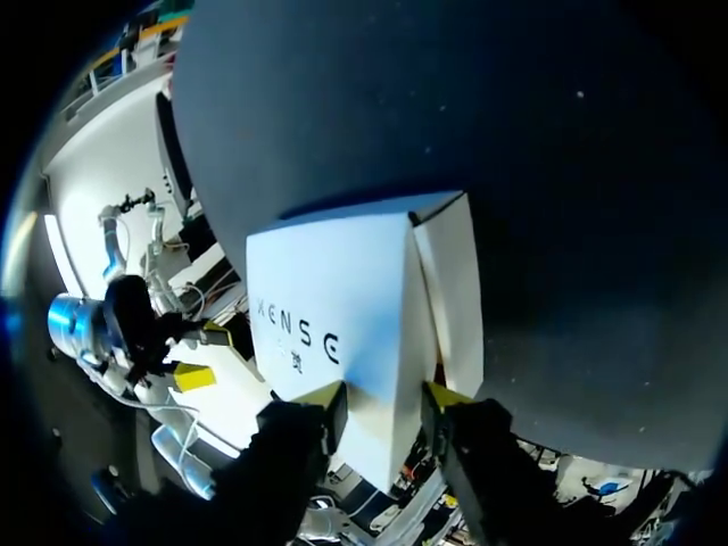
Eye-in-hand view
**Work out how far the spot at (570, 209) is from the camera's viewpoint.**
Roughly 2.6 inches

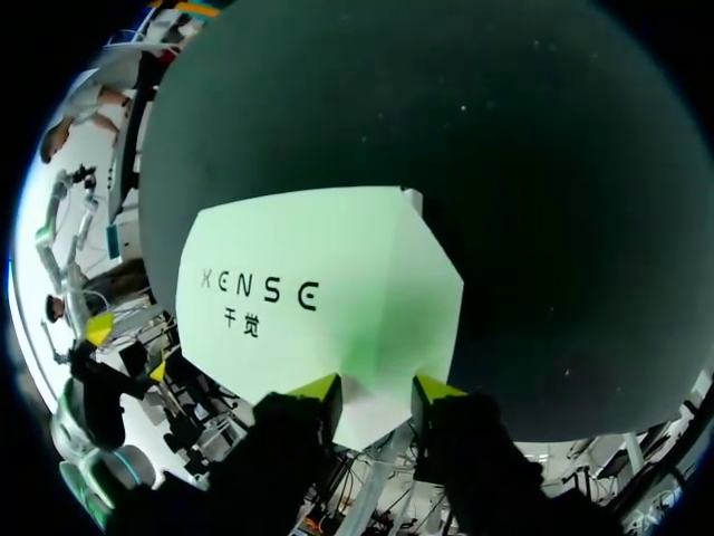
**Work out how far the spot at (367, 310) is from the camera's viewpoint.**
Roughly 4.3 inches

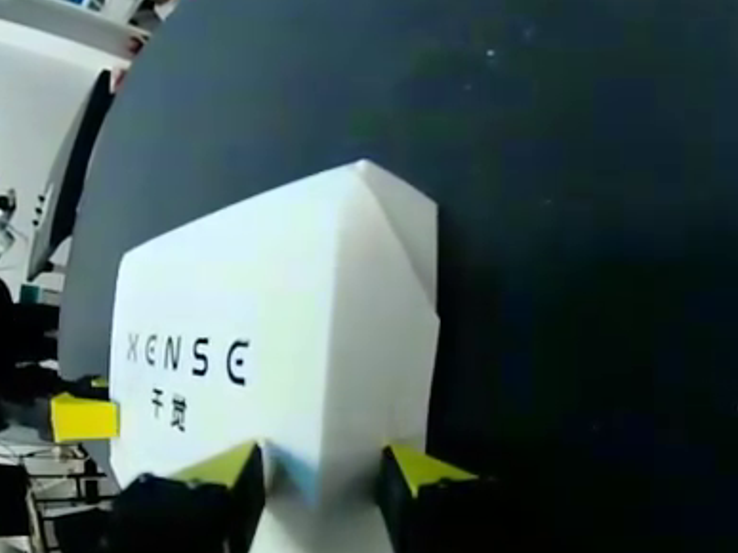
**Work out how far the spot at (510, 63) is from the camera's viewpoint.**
Roughly 5.2 inches

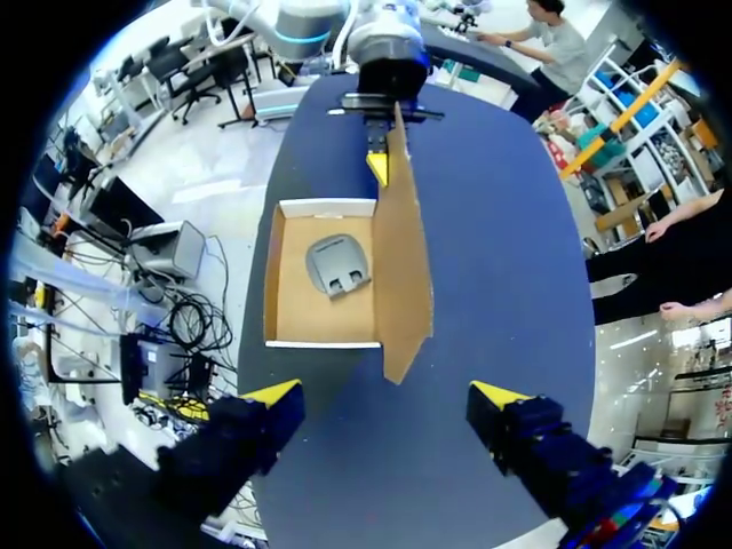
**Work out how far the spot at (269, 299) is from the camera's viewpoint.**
Roughly 11.4 inches

